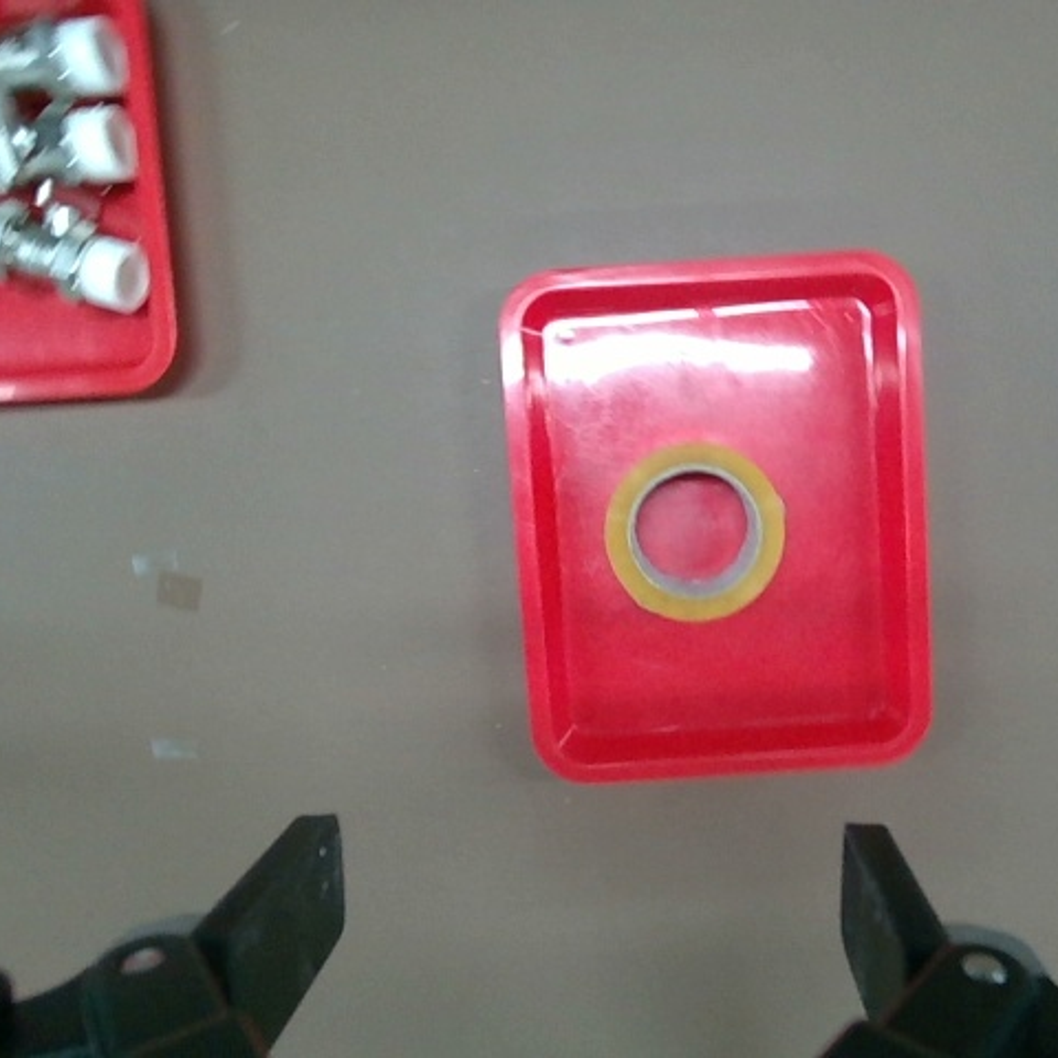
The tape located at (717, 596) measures 11.7 cm across.
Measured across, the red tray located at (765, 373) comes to 26.5 cm.
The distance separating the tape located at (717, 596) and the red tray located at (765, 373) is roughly 15.1 cm.
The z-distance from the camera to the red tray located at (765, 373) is 56.7 cm.
